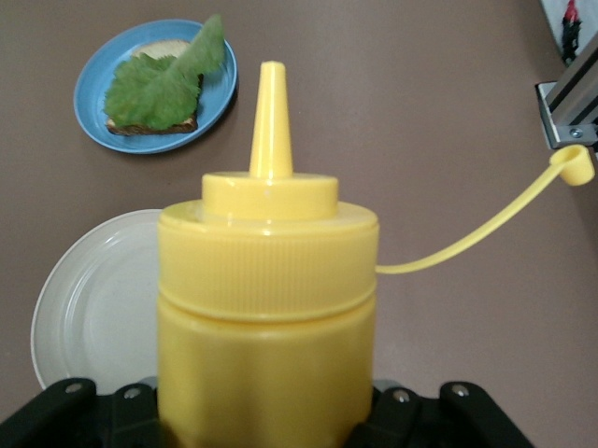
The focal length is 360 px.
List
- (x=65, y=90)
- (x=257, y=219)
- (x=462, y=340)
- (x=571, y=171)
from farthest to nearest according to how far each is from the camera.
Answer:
(x=65, y=90), (x=462, y=340), (x=571, y=171), (x=257, y=219)

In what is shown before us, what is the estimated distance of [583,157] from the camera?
16.8 centimetres

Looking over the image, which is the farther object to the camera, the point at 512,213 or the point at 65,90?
the point at 65,90

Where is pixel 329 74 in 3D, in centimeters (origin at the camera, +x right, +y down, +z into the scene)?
(3.4, -18.5, 44.0)

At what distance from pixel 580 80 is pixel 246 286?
40.8 centimetres

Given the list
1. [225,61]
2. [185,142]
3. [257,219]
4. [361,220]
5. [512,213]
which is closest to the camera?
[257,219]

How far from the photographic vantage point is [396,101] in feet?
1.370

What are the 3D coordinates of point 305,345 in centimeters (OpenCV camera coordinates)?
(0.1, 2.6, 7.7)

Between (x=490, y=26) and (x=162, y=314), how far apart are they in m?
0.524

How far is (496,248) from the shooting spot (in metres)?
0.347

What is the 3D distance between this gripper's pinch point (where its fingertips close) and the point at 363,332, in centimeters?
4.3

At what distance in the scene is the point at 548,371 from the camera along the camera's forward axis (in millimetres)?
306

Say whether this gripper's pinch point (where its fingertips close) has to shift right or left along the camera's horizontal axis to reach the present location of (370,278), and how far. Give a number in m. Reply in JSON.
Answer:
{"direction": "right", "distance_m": 0.058}

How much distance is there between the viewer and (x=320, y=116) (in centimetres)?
41.8

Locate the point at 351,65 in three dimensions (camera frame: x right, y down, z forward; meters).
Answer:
(0.062, -0.196, 0.442)

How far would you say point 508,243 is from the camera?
0.348 meters

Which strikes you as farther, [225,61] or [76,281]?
[225,61]

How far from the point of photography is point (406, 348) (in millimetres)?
321

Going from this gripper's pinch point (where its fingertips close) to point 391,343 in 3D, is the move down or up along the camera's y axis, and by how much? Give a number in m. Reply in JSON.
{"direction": "down", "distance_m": 0.046}

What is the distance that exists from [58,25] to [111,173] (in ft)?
0.908

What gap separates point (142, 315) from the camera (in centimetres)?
34.4

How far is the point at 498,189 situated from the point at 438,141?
0.261 ft

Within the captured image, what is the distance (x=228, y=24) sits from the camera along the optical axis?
1.589 feet

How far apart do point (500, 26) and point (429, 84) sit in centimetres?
13.0

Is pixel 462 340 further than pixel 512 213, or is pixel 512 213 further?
pixel 512 213

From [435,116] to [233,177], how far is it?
38.2 centimetres

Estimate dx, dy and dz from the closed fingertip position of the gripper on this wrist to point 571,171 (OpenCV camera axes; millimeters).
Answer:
(140, -86, 7)
